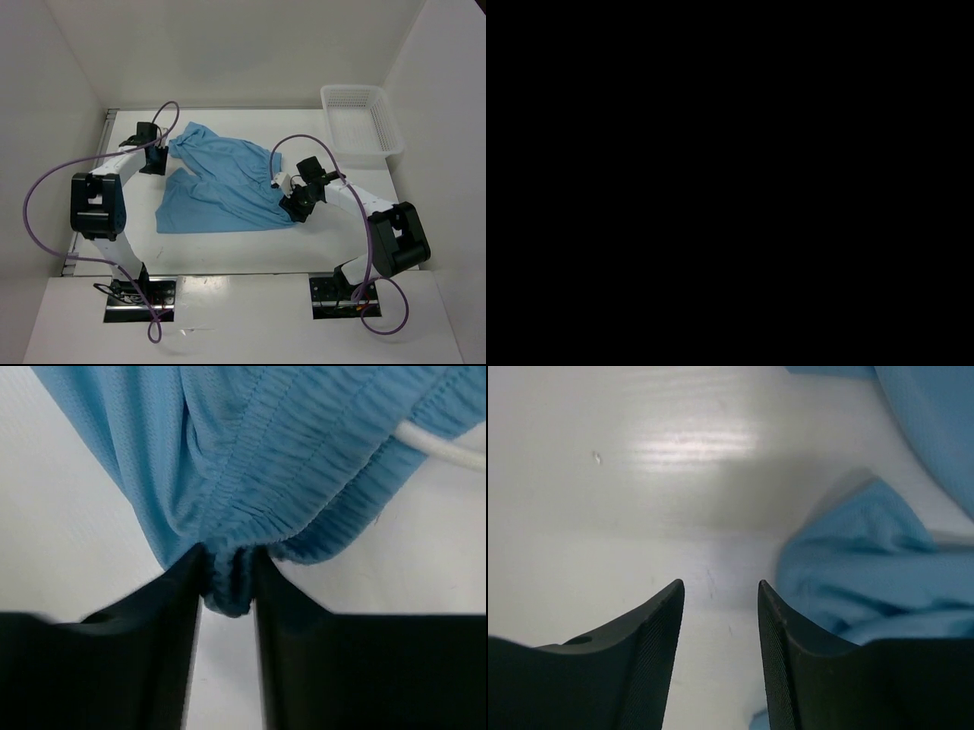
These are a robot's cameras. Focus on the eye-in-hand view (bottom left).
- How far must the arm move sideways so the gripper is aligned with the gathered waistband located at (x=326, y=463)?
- It comes to 3.6 cm right.
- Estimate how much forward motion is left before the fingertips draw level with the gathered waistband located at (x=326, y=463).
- I'd say 1.4 cm.
